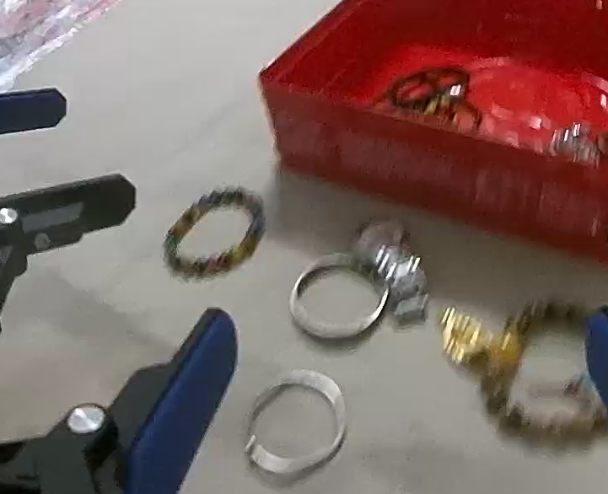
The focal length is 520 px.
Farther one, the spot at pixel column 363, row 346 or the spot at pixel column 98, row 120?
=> The spot at pixel column 98, row 120.
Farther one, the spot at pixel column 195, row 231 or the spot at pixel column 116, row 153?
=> The spot at pixel column 116, row 153.
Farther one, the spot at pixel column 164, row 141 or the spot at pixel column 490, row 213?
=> The spot at pixel column 164, row 141.
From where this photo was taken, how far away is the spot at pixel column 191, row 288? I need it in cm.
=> Roughly 29.7 cm.
